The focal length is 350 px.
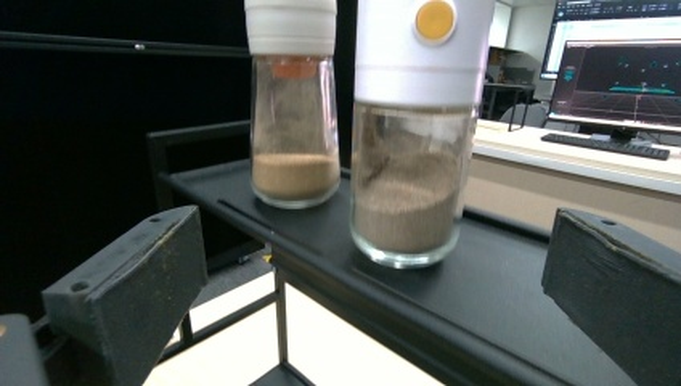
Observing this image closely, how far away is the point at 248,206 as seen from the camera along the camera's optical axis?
23.5 centimetres

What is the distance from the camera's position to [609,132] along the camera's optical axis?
1.663 meters

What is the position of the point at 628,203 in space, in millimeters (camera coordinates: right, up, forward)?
(1025, -38, 1229)

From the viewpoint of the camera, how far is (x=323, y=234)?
0.205 metres

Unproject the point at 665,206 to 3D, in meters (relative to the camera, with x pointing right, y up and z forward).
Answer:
(1.101, -0.047, 1.173)

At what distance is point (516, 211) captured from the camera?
1.489 metres

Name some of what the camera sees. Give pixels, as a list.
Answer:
- short white screw lid (291, 29)

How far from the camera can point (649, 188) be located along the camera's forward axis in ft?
3.857

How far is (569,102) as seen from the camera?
1.652 metres

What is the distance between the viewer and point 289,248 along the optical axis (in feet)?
0.605

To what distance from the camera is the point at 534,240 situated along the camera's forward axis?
21.1 centimetres

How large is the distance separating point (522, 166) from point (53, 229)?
1.654 m

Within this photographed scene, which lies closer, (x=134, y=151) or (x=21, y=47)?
(x=21, y=47)

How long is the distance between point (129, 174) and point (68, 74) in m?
0.331

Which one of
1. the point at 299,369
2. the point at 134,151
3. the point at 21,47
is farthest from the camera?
the point at 134,151

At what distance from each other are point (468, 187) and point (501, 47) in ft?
18.064

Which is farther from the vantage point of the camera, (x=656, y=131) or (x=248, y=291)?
(x=656, y=131)

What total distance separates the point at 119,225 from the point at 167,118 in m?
0.400
